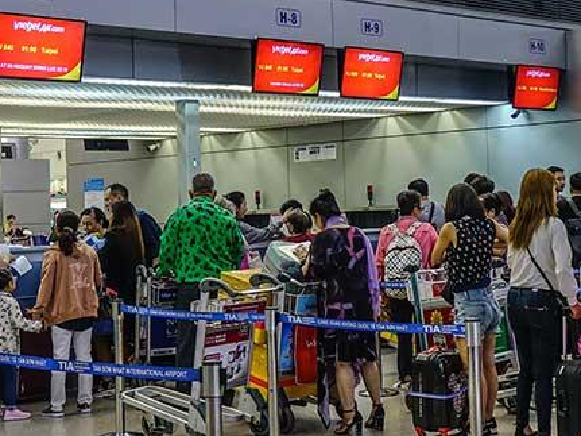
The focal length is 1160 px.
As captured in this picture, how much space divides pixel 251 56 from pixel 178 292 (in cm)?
531

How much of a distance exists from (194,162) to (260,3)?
1.94 metres

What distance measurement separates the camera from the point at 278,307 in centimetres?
719

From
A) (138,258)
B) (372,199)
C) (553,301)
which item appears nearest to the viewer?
(553,301)

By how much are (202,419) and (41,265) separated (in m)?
3.58

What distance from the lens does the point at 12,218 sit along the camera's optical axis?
58.2ft

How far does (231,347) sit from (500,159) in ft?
30.1

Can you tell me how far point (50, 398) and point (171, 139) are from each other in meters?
11.4

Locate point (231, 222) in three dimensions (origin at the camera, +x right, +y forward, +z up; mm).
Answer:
(-409, 8014, -27)

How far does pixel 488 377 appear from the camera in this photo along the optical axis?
6.90m

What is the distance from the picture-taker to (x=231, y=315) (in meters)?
6.89

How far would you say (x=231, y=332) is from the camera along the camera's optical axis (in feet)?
23.5

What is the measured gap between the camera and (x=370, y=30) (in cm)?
1321

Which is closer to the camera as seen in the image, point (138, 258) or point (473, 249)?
point (473, 249)

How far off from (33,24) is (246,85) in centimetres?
315

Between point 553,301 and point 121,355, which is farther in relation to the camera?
point 121,355

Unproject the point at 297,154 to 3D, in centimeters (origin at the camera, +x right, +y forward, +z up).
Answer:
(11, 1829, 100)

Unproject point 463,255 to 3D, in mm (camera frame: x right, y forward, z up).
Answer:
(1003, 6705, -219)

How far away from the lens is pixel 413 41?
13.6 meters

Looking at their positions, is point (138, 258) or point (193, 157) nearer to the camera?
point (138, 258)

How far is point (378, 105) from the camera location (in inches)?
604

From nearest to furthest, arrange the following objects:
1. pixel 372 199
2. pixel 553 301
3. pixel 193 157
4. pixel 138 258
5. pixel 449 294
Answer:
pixel 553 301
pixel 449 294
pixel 138 258
pixel 193 157
pixel 372 199

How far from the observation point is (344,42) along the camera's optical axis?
13.0 metres
